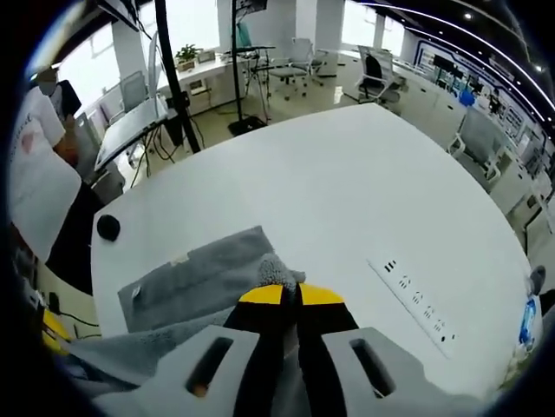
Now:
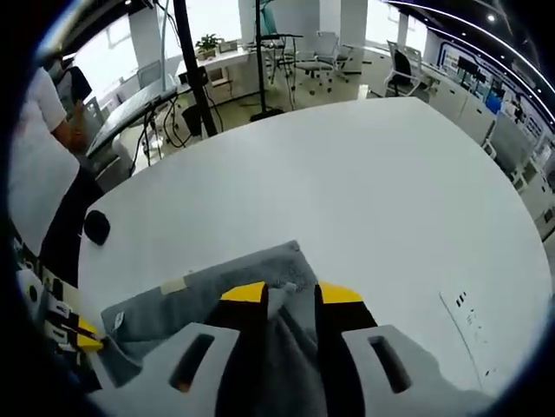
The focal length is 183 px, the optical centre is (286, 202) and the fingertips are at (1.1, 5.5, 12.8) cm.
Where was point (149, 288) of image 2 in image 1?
[161, 264]
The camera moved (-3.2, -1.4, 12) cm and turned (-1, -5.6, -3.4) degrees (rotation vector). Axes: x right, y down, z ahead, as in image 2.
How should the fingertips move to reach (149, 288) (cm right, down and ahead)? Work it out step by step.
In image 1: (161, 264)
Lens distortion: too large to triangulate
Depth ≈ 17.1 cm
Right of the camera ≈ -18.1 cm
Down from the camera ≈ 11.4 cm
From the fingertips = (right, down, depth) - fingertips = (-18.1, 11.4, 17.1) - (1.1, 5.5, 12.8) = (-19.2, 5.9, 4.3) cm
Between the fingers? no
